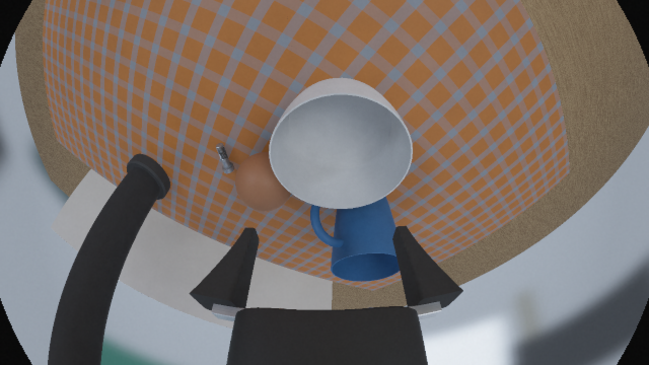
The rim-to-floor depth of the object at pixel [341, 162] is 5.6 cm.
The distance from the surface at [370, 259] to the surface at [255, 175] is 18.8 cm.
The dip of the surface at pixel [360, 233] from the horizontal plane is 87°.
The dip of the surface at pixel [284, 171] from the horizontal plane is 87°.
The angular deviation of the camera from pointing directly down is 44°.
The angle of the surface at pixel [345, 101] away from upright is 90°.
